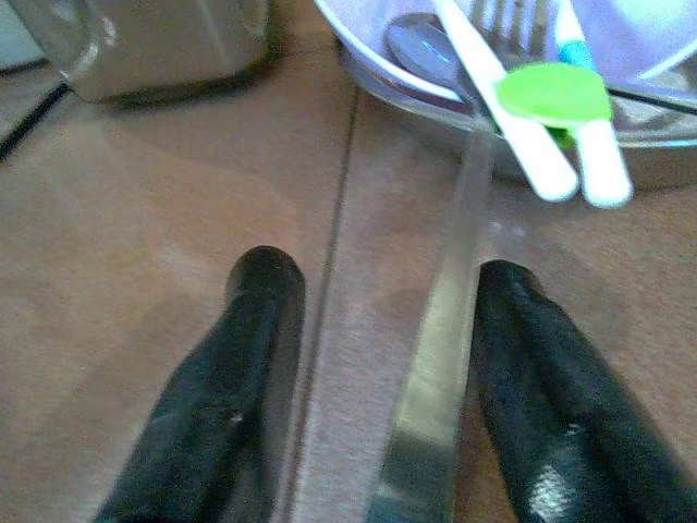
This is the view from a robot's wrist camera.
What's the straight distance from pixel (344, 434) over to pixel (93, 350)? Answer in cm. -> Straight line: 8.7 cm.
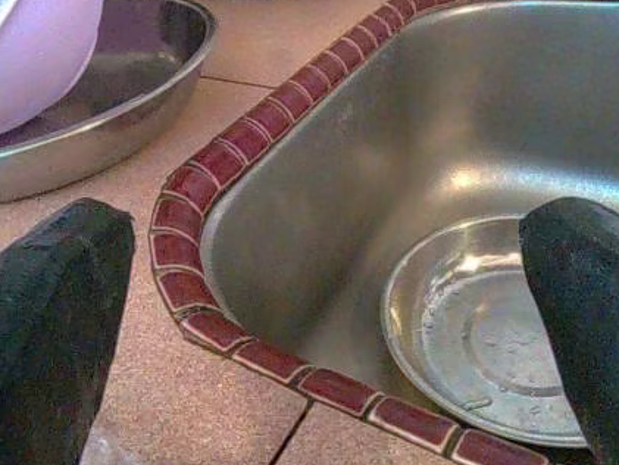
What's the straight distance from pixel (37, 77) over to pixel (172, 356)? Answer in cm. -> Straight line: 14.2 cm.
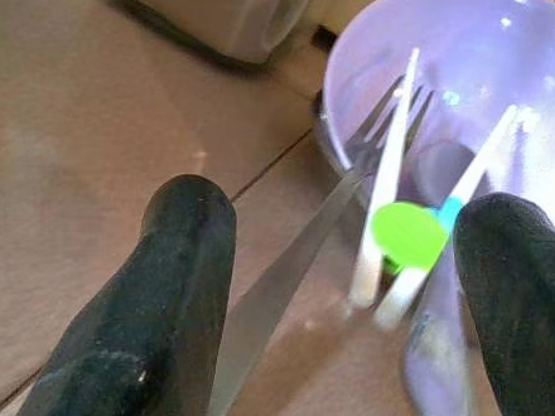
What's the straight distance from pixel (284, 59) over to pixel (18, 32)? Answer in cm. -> Straight line: 16.6 cm.
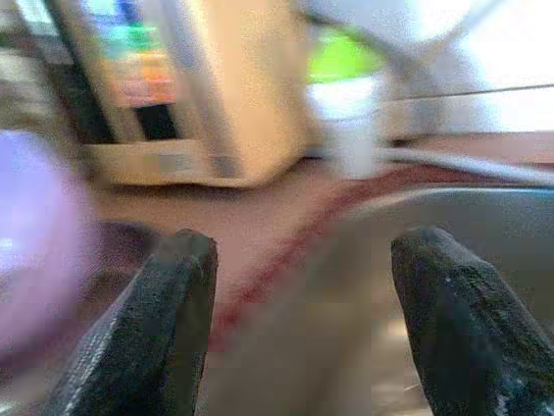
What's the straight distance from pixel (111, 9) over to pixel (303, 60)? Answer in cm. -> Straight line: 15.1 cm.
